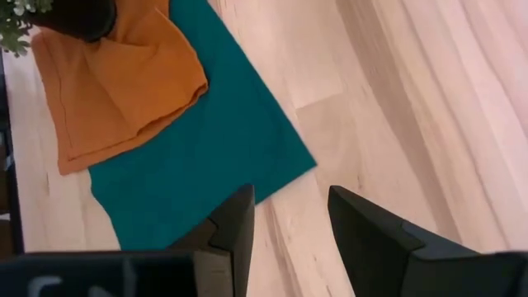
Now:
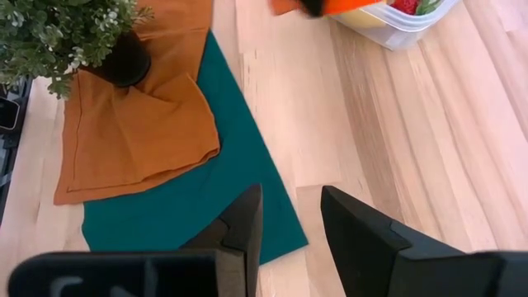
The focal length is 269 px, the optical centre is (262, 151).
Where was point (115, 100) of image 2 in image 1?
[90, 57]
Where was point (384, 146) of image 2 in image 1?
[387, 44]
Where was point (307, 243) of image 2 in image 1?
[315, 164]
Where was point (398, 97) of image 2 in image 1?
out of view
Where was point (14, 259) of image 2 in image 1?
[42, 231]
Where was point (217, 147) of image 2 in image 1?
[204, 83]
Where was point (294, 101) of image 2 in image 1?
[278, 16]
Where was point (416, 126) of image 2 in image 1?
[421, 13]
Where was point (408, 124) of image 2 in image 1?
[412, 13]
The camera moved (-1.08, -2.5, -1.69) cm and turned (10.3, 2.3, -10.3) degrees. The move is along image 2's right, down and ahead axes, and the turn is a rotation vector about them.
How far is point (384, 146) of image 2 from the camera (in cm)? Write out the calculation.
Same point in image 1: (387, 44)
Lens distortion: small
With the camera's turn undone = (387, 44) rotated by (-10.3, -2.3, 10.3) degrees = (381, 119)
Shift in y = 119 - 146 = -27 px
Pixels from centre = 119 - 151 = -32 px
Depth = (focal length · move down - pixels from centre · move ahead) / shift = (269 · (-2.5) - (-32) · (-1.69)) / (-27) = (-672.5 - 54.08) / (-27) = -726.58 / (-27) = 26.9 cm
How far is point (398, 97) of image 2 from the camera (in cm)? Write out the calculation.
Same point in image 1: out of view, so can't triangulate
Estimated depth ≈ 27.3 cm
